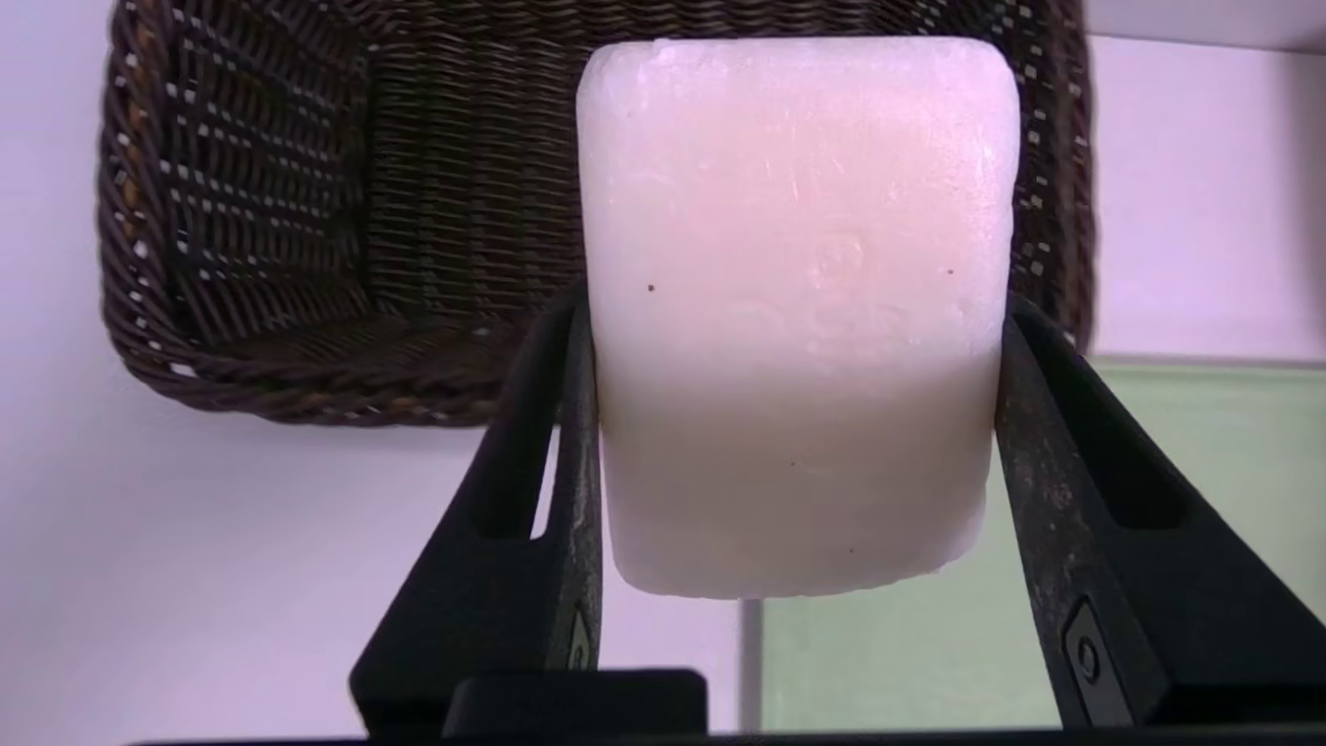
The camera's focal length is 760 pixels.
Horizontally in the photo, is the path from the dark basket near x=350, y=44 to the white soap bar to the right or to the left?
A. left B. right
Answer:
B
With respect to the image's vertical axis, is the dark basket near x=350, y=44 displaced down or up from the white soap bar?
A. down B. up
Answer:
B
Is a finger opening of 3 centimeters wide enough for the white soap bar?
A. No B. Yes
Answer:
A
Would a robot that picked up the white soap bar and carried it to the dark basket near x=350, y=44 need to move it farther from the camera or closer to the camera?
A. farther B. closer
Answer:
A
